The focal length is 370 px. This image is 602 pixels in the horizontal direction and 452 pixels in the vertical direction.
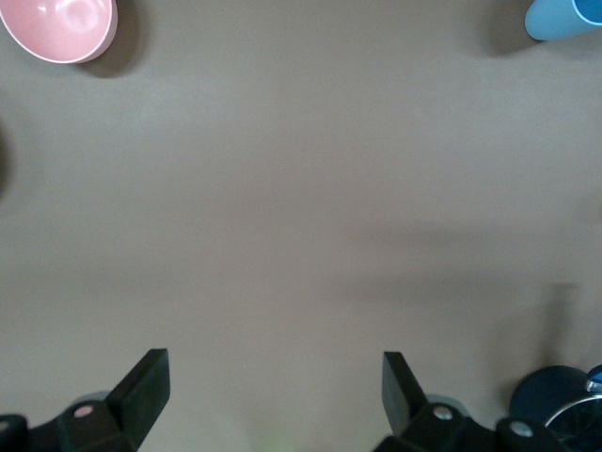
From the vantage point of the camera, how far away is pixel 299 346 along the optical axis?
0.593 m

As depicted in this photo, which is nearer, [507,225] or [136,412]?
[136,412]

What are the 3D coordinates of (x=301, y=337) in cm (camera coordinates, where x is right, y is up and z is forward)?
(-0.3, -17.8, 59.0)

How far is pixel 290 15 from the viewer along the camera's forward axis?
1.593 feet

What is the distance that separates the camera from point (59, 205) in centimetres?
53.9

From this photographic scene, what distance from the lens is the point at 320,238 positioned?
21.82 inches

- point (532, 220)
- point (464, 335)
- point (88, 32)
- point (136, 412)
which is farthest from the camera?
point (464, 335)

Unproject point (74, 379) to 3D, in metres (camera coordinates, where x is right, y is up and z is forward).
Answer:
(-0.382, -0.255, 0.603)

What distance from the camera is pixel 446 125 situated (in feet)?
1.709

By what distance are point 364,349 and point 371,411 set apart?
0.394 ft

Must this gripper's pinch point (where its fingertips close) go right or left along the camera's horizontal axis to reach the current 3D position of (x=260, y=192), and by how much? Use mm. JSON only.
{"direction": "left", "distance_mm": 53}

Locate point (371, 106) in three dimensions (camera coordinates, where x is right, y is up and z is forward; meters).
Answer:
(0.096, 0.170, 0.513)

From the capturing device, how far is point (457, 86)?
0.509m

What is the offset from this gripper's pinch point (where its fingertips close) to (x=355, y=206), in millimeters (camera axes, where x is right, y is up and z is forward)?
(88, 91, 381)

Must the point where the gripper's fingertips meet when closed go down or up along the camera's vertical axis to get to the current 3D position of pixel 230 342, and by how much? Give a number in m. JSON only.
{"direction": "down", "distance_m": 0.127}

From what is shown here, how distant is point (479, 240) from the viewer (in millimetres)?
558

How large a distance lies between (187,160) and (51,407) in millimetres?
488

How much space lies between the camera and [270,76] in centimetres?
50.1

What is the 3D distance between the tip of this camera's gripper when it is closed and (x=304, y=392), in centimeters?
49.9

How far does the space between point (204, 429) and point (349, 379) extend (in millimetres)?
267

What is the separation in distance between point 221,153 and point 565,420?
0.649m

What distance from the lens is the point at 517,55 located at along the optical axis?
0.502 meters

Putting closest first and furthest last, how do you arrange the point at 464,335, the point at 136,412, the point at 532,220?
the point at 136,412
the point at 532,220
the point at 464,335

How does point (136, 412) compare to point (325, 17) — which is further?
point (325, 17)

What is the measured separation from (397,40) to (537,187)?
0.300 meters

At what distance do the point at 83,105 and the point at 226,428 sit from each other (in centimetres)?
56.2
